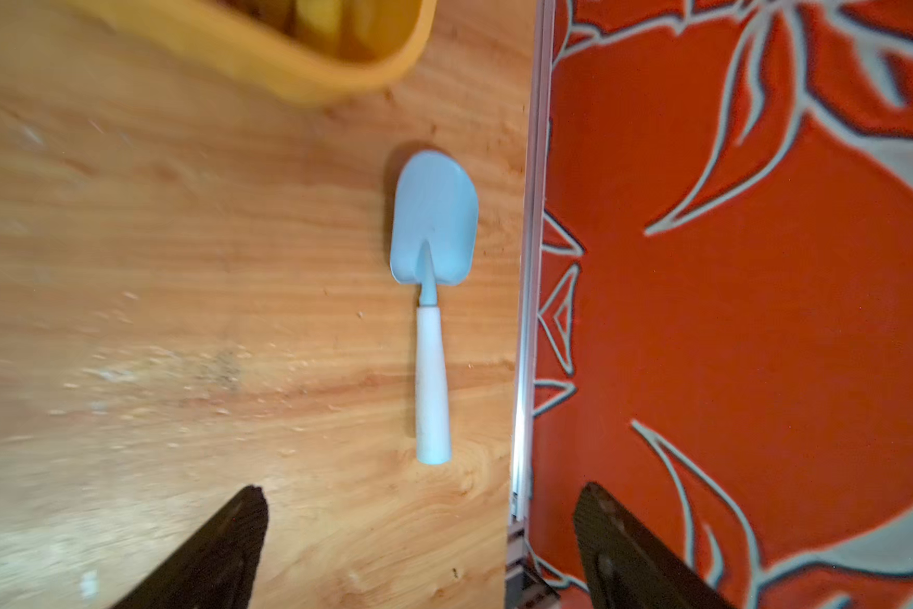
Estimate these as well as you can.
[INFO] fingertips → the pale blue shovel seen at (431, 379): 15.2 cm
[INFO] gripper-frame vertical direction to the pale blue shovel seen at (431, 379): down
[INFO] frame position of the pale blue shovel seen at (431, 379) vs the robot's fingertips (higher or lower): higher
